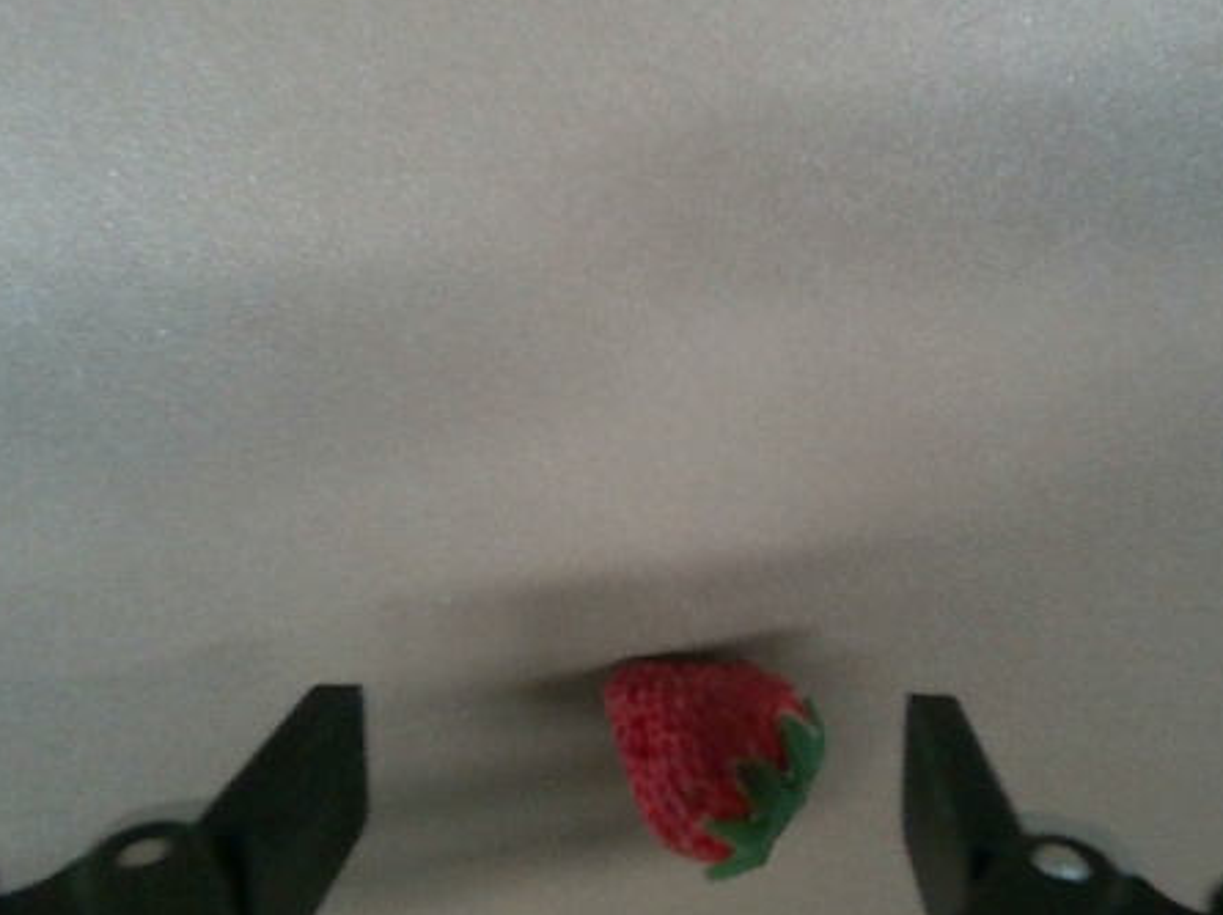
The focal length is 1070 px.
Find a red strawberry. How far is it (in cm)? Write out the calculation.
Location: (721, 737)
Edge pixels: (606, 687), (795, 810)
Apparent span = sqrt((795 - 606)^2 + (810 - 687)^2) = 225 px
Real span ≈ 3.6 cm
Depth = focal length * real span / apparent span = 1070 * 3.6 / 225 = 17.1 cm
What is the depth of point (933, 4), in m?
0.17
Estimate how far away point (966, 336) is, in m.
0.17
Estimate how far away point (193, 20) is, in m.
0.16
